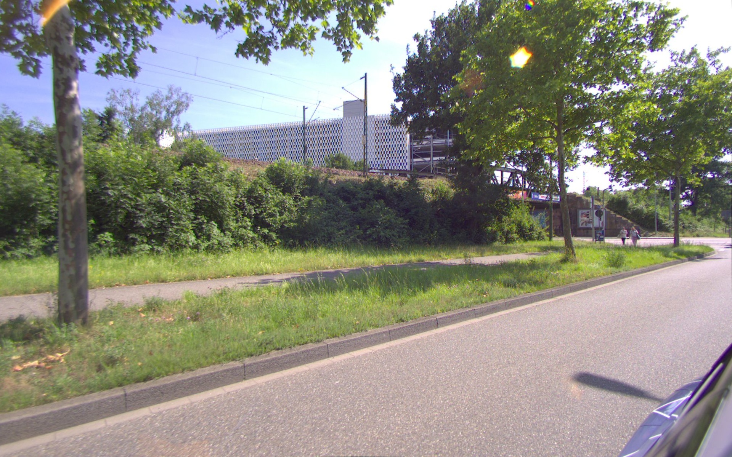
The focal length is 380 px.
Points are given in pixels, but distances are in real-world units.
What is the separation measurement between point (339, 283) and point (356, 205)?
14.8 m

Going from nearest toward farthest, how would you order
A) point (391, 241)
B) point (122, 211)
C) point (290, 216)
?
point (122, 211)
point (290, 216)
point (391, 241)

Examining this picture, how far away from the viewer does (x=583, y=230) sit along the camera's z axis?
189ft

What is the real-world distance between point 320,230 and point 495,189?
12679mm

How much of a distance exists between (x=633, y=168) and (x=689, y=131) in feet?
11.2

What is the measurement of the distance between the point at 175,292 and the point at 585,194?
209 ft

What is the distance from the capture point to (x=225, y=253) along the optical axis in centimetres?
1461

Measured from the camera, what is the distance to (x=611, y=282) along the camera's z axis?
10285 mm

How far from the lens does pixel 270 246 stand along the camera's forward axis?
17.7 meters

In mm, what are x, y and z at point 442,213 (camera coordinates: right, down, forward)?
(6497, -854, 30286)

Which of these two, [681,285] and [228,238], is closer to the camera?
[681,285]

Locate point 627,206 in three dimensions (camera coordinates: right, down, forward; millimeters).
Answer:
(41332, -2559, 58687)

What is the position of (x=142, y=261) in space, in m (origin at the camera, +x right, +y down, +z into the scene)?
(-7.17, 1.18, 12.40)

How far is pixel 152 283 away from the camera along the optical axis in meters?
9.46

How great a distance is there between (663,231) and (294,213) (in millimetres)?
60048

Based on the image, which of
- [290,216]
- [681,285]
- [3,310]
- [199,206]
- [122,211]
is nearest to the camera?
[3,310]

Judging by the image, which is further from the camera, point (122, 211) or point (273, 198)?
point (273, 198)

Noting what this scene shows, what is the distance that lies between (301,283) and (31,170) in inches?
465

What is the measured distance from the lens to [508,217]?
32.0 m

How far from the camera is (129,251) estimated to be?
13.3 metres

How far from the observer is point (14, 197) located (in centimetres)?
1196

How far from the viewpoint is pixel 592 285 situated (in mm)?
9623

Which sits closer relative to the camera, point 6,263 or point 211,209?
point 6,263
